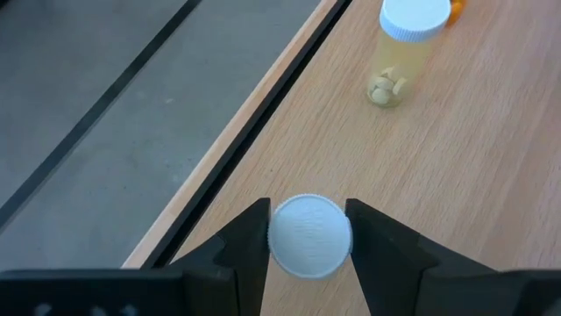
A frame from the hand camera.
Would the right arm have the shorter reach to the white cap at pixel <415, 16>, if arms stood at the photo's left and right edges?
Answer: yes
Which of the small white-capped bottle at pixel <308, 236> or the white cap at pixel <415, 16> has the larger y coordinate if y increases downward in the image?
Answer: the small white-capped bottle
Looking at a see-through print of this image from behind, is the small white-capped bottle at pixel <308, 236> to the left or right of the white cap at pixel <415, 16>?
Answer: right
